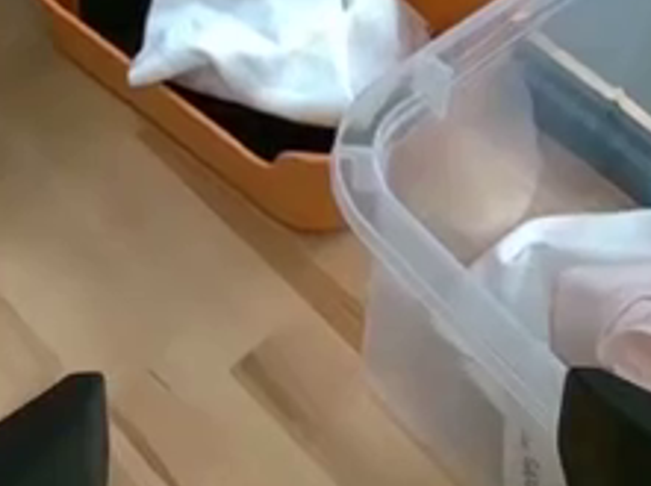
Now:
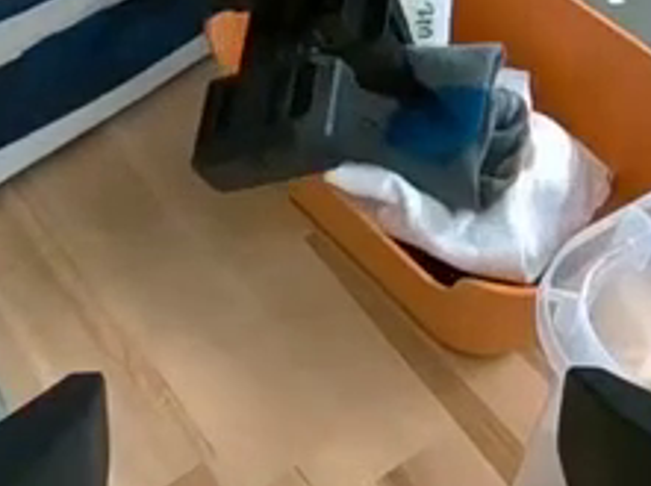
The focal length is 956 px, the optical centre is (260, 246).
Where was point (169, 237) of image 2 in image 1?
out of view
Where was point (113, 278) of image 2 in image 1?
out of view
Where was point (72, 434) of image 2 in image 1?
on the gripper
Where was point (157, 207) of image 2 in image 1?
out of view
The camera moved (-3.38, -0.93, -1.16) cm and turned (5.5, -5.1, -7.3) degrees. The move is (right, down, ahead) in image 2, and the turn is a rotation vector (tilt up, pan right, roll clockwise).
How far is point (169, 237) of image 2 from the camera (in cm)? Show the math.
In image 1: out of view, so can't triangulate
Estimated depth ≈ 44.7 cm
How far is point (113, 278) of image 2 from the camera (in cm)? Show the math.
In image 1: out of view, so can't triangulate
Estimated depth ≈ 43.4 cm
